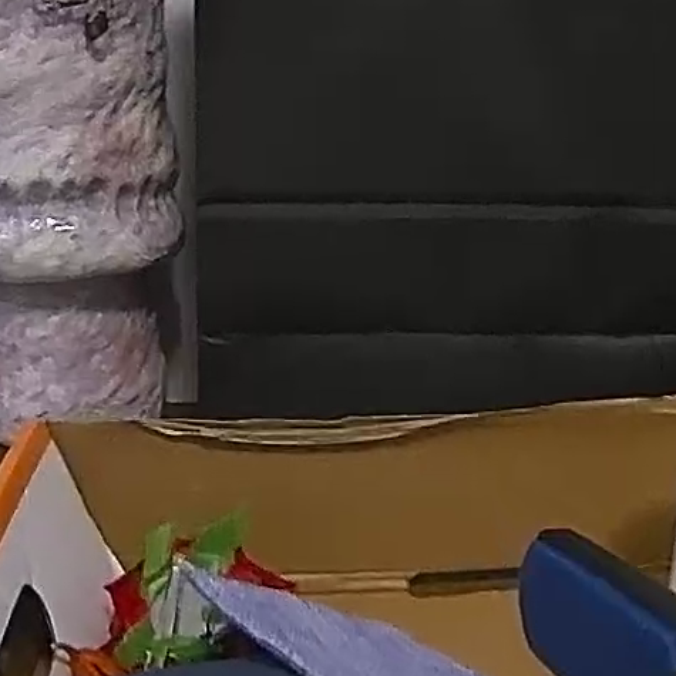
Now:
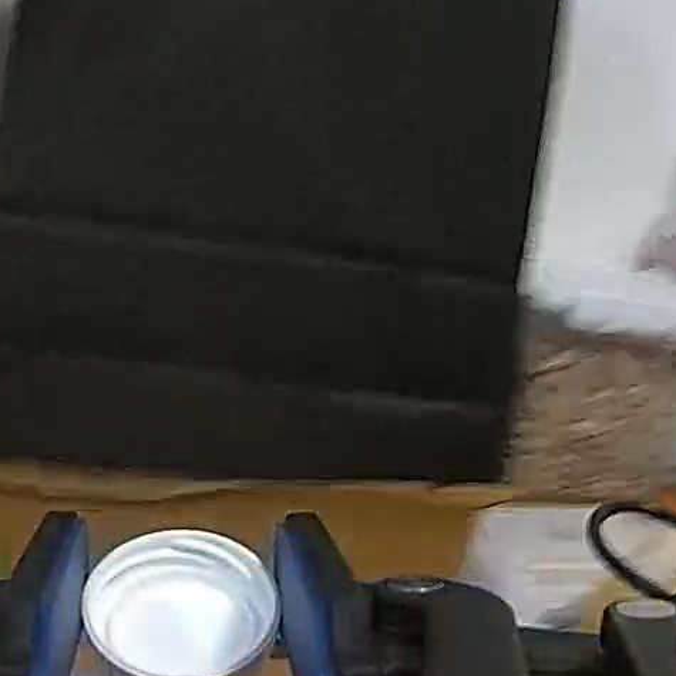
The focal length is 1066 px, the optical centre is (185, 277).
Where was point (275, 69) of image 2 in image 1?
[447, 30]
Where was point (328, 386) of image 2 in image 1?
[541, 332]
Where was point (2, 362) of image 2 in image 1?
[224, 348]
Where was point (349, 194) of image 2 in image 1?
[536, 141]
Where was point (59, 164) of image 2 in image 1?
[255, 150]
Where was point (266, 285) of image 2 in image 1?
[470, 240]
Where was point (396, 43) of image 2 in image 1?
out of view
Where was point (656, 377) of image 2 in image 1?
out of view
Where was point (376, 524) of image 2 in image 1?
[601, 442]
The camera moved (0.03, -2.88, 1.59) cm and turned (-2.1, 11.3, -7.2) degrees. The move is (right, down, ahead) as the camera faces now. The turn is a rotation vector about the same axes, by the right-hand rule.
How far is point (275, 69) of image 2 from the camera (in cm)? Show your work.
Same point in image 1: (447, 30)
Lens distortion: too large to triangulate
Depth by eye: about 48.3 cm
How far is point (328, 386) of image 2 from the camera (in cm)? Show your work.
Same point in image 1: (541, 332)
Lens distortion: too large to triangulate
Depth by eye: about 51.0 cm
